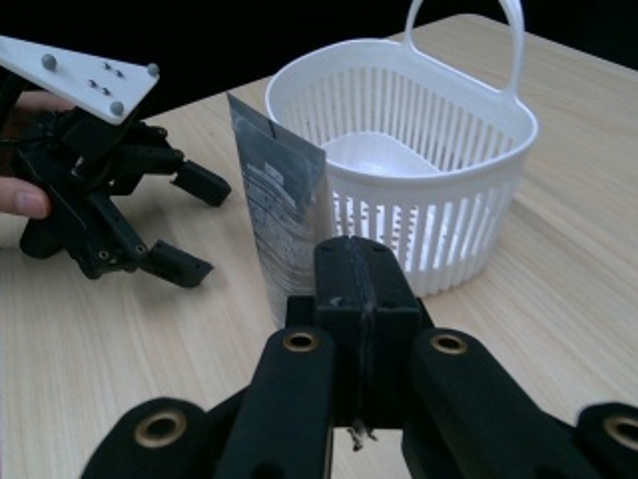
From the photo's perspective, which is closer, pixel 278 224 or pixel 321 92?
pixel 278 224

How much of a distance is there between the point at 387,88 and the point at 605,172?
0.18 m

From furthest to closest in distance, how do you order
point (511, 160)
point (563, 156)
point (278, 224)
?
point (563, 156) → point (511, 160) → point (278, 224)

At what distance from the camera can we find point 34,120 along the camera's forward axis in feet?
0.80

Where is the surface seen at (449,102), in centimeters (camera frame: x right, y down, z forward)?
(8.1, -8.5, 27.1)

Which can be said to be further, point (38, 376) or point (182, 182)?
point (182, 182)

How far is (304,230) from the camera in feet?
0.55

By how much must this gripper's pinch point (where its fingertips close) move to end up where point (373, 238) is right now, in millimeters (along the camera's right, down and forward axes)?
(23, -7, 119)

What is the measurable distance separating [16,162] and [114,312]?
0.355ft

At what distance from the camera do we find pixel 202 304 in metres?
0.28

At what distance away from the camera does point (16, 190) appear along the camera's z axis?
23.1 cm

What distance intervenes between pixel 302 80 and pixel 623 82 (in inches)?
13.41

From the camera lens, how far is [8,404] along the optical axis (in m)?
0.24

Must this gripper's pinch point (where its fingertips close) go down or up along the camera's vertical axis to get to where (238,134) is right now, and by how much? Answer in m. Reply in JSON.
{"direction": "up", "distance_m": 0.049}

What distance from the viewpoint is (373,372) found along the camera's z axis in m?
0.08

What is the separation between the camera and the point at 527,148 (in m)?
0.20

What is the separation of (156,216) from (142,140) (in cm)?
6.6

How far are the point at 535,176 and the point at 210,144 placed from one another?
0.934 ft

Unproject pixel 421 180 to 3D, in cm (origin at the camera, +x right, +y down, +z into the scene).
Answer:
(4.5, -2.6, 19.3)

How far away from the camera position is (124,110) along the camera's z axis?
0.735ft

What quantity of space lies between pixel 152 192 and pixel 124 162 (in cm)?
8.5

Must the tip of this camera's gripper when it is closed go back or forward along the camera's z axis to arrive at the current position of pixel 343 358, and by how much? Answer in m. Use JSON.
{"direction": "back", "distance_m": 0.034}

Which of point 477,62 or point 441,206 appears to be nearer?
point 441,206

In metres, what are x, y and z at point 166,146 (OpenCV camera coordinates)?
(-0.115, -0.070, 0.323)

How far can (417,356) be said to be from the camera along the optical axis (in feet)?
0.23

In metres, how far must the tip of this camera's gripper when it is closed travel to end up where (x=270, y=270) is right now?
0.10

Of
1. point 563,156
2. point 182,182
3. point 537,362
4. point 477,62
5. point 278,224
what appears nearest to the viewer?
point 278,224
